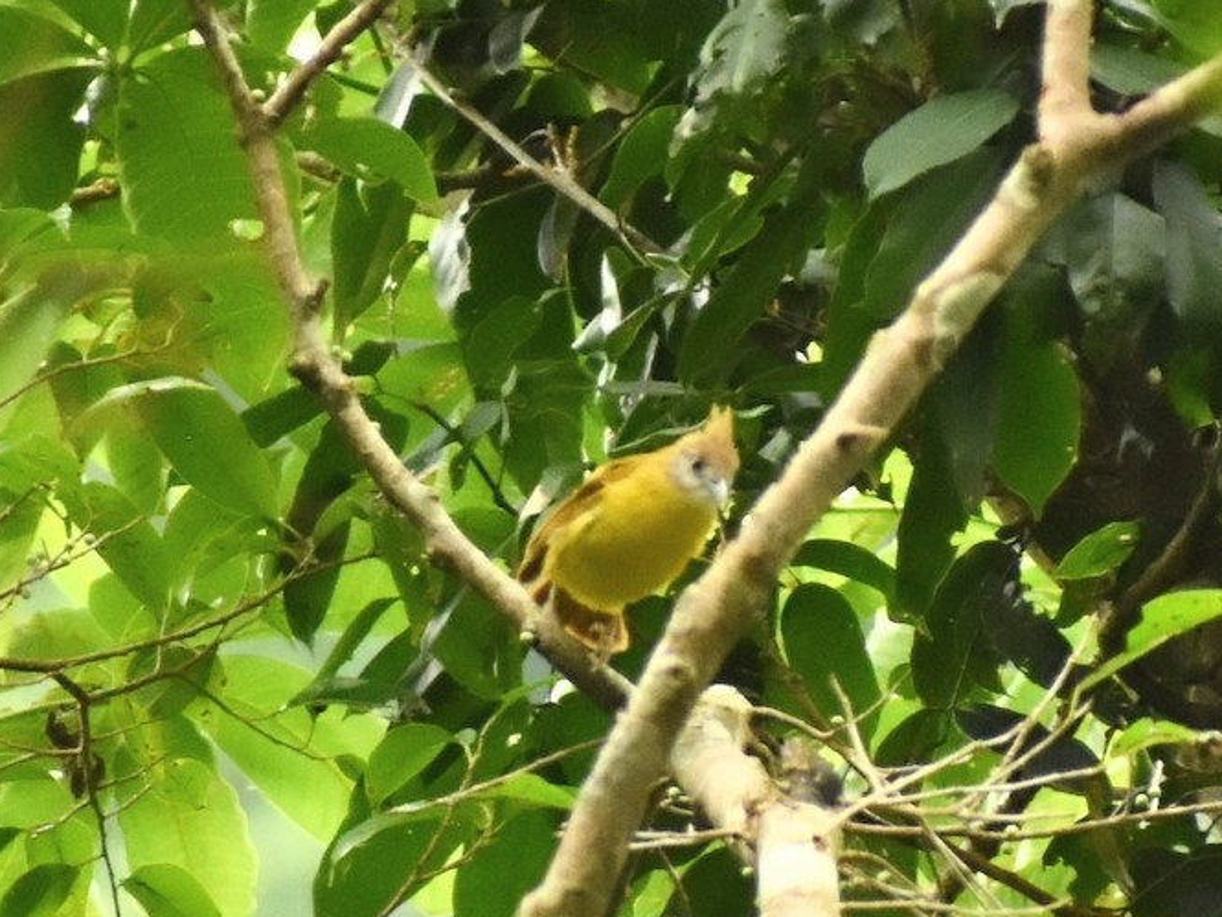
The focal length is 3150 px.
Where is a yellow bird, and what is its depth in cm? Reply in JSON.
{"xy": [629, 532], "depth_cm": 154.9}
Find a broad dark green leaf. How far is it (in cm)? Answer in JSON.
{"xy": [497, 906], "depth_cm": 151.2}
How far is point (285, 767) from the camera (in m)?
1.726
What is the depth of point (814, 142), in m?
1.525
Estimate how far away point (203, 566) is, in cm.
159.7
